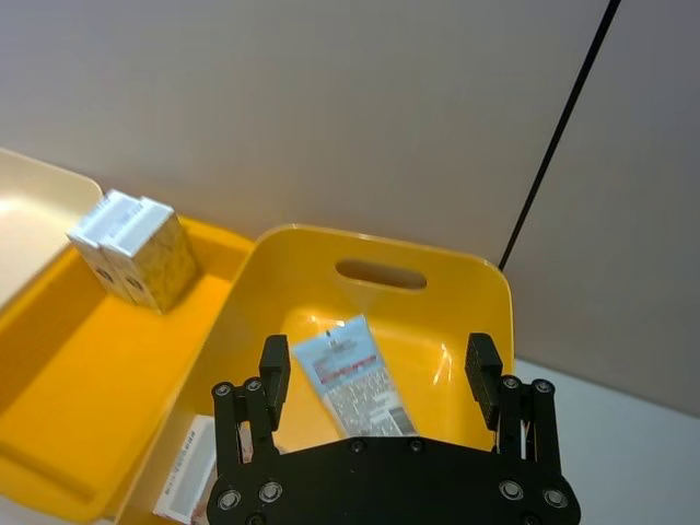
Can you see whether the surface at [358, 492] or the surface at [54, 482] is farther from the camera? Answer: the surface at [54, 482]
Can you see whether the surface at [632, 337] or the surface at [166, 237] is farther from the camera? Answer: the surface at [166, 237]
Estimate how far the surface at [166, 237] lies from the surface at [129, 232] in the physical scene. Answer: 0.032 m
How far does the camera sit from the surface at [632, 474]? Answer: 0.358 m
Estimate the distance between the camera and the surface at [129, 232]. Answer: 0.370 m
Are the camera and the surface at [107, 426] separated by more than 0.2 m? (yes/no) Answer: yes
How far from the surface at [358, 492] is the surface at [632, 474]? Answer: 0.364 m
